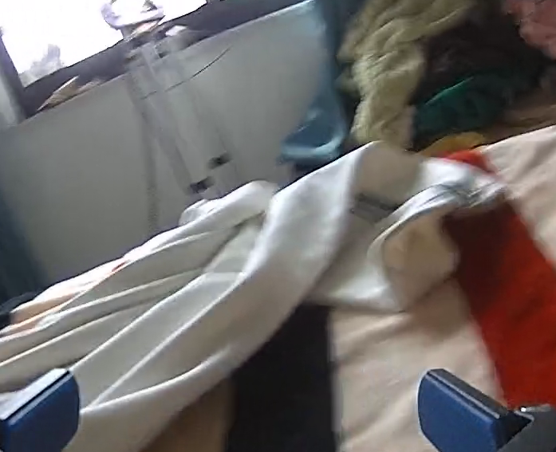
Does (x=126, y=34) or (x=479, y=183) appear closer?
(x=479, y=183)

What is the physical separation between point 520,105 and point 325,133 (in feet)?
1.827

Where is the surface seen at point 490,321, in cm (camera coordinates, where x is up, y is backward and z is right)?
(-7.5, -44.9, 17.0)

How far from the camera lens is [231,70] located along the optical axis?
1789mm

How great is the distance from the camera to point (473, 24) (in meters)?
1.387

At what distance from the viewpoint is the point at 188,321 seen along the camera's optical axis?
21.04 inches

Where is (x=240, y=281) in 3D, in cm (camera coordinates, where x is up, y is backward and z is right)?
(-4.9, -52.7, -3.3)

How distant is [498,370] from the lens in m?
0.396

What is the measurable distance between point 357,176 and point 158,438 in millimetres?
347

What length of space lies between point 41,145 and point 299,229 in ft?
5.088

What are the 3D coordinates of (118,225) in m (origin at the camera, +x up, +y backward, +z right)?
(0.004, -1.957, -0.537)

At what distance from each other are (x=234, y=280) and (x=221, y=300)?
43 millimetres

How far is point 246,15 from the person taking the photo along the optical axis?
1852 millimetres

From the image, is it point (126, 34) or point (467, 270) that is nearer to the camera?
point (467, 270)

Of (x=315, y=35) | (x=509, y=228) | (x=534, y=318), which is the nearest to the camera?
(x=534, y=318)

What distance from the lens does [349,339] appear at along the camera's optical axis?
1.624 feet

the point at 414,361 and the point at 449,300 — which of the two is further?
the point at 449,300

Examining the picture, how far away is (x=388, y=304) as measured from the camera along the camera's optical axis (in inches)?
20.01

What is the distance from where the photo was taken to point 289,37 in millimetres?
1756

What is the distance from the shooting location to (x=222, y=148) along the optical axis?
183.5cm

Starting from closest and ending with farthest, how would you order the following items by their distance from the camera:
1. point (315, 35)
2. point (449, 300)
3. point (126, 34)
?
point (449, 300) < point (126, 34) < point (315, 35)

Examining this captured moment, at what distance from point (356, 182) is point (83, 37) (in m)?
1.590

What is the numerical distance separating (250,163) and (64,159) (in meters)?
0.628
